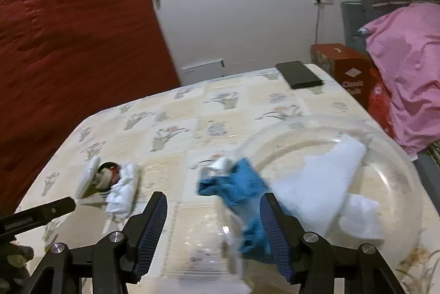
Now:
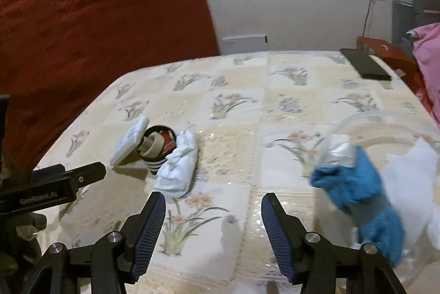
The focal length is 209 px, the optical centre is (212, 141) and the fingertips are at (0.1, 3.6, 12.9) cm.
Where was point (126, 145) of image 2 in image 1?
[83, 181]
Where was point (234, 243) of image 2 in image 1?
[162, 248]
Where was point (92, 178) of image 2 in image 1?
[63, 210]
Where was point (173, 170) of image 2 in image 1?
[117, 197]
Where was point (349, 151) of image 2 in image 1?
[223, 163]
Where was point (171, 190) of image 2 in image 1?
[117, 212]
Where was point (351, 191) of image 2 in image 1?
[229, 195]
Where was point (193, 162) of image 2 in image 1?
[134, 189]
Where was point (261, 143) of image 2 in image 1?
[187, 166]
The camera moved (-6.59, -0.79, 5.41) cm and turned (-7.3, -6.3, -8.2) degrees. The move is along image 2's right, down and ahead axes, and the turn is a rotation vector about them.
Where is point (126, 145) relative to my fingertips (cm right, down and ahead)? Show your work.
Same point in image 1: (83, 181)
Lens distortion: too large to triangulate
Estimated depth ~ 25.7 cm
Right of the camera ~ -11.2 cm
Down from the camera ~ 0.5 cm
From the fingertips = (right, down, depth) - fingertips = (-11.2, 0.5, 25.7) - (0.1, 3.6, 12.9) = (-11.3, -3.1, 12.8) cm
Would closing now pinch that exact spot? no
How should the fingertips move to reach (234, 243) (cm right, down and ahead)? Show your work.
Same point in image 1: (162, 248)
Lens distortion: too large to triangulate
Estimated depth ~ 17.4 cm
Right of the camera ~ 2.0 cm
Down from the camera ~ 9.2 cm
From the fingertips = (right, down, depth) - fingertips = (2.0, 9.2, 17.4) - (0.1, 3.6, 12.9) = (1.9, 5.6, 4.5) cm
Would closing now pinch that exact spot? no
